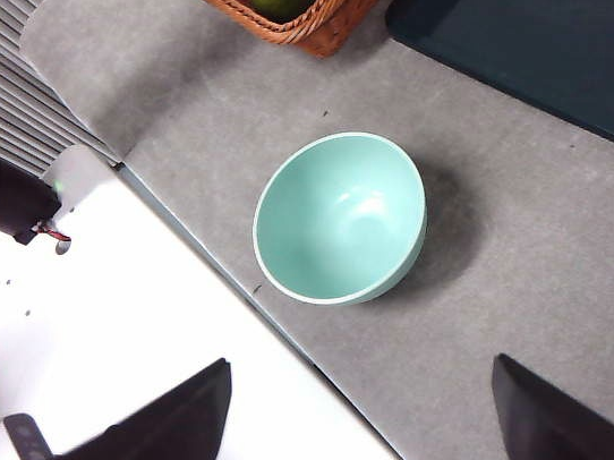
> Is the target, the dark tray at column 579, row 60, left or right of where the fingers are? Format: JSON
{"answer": "right"}
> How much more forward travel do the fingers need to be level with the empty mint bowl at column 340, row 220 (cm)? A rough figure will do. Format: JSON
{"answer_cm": 26}
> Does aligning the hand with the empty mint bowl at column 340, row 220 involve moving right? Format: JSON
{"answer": false}
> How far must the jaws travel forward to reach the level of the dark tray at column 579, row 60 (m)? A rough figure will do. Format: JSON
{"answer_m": 0.28}
